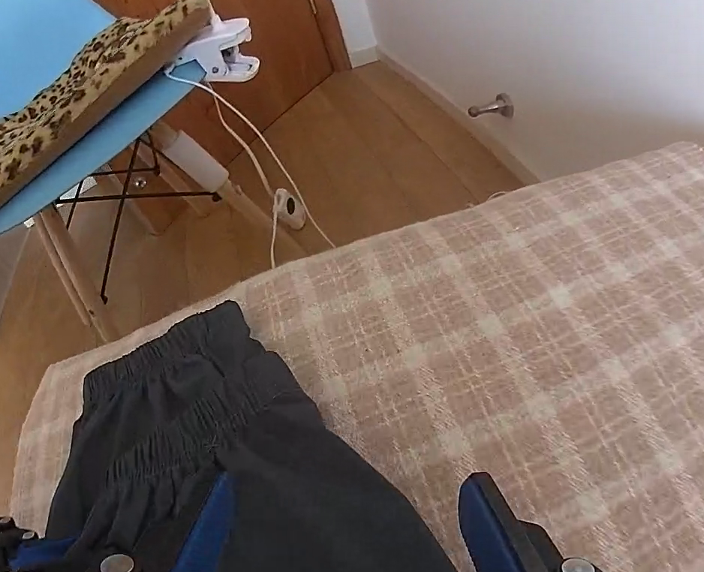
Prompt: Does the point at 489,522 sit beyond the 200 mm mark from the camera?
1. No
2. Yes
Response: 1.

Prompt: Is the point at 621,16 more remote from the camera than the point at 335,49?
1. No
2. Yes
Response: 1.

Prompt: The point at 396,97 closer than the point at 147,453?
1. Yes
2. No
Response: 2.

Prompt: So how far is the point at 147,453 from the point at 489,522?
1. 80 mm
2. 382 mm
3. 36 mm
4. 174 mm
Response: 4.

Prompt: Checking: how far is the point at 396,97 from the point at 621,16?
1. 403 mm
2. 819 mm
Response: 2.

